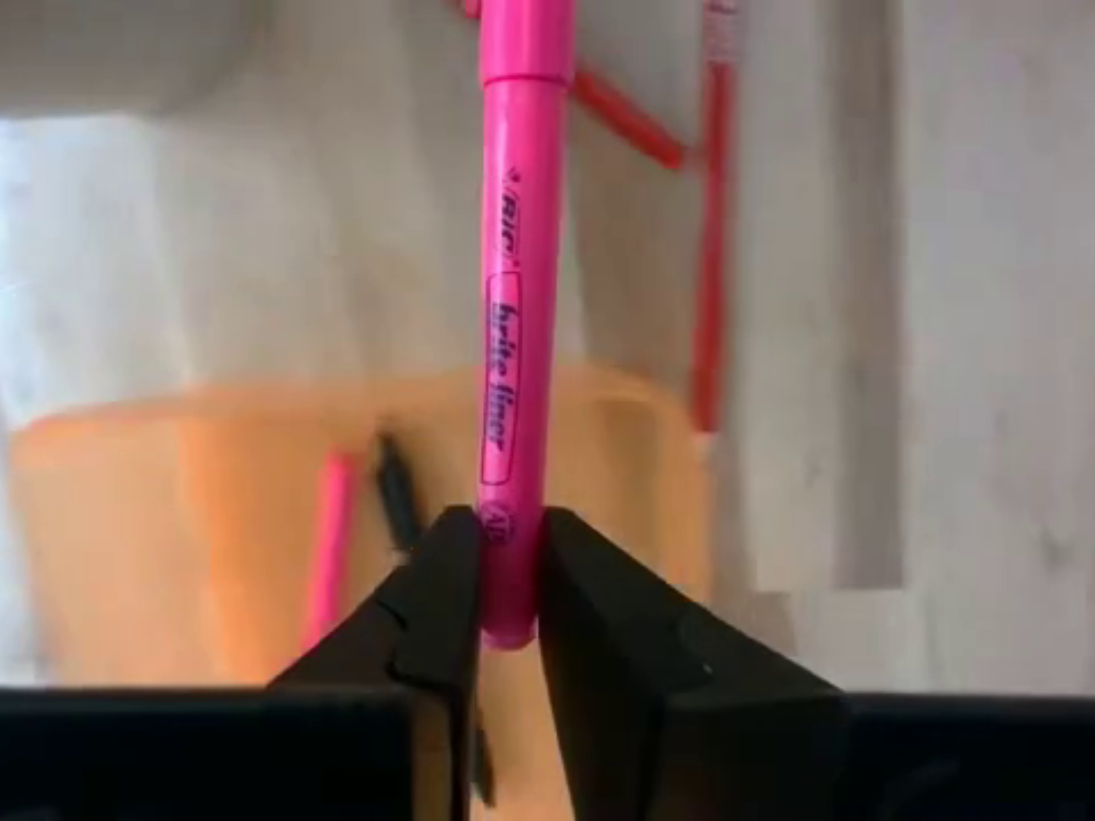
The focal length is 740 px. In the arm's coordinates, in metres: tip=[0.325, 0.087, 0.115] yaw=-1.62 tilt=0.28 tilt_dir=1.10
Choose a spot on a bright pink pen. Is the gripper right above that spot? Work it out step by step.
Bright pink pen: at (514, 297)
Where the gripper would land: (591, 386)
Offset right in the image ~ 0.001 m
Offset up in the image ~ 0.037 m
Image right, in the arm's axes = (cos(yaw), sin(yaw)) = (cos(-1.62), sin(-1.62)) = (-0.049, -0.999)
Image up, in the arm's axes = (-sin(yaw), cos(yaw)) = (0.999, -0.049)
Move = offset right * image right + offset up * image up = 0.001 * (-0.049, -0.999) + 0.037 * (0.999, -0.049) = (0.037, -0.003) m
Goal = tip + move = (0.325, 0.087) + (0.037, -0.003) = (0.362, 0.084) m
Distance to move = sqrt(0.037**2 + (-0.003)**2) = 0.037 m
Lined up (within 0.02 m)? 0.037 >= 0.02, so no
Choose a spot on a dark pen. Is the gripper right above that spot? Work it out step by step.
Dark pen: at (398, 493)
Where the gripper would land: (591, 386)
Offset right in the image ~ -0.062 m
Offset up in the image ~ -0.039 m
Image right, in the arm's axes = (cos(yaw), sin(yaw)) = (cos(-1.62), sin(-1.62)) = (-0.049, -0.999)
Image up, in the arm's axes = (-sin(yaw), cos(yaw)) = (0.999, -0.049)
Move = offset right * image right + offset up * image up = -0.062 * (-0.049, -0.999) + (-0.039) * (0.999, -0.049) = (-0.036, 0.064) m
Goal = tip + move = (0.325, 0.087) + (-0.036, 0.064) = (0.289, 0.151) m
Distance to move = sqrt((-0.036)**2 + 0.064**2) = 0.073 m
Lined up (within 0.02 m)? 0.073 >= 0.02, so no
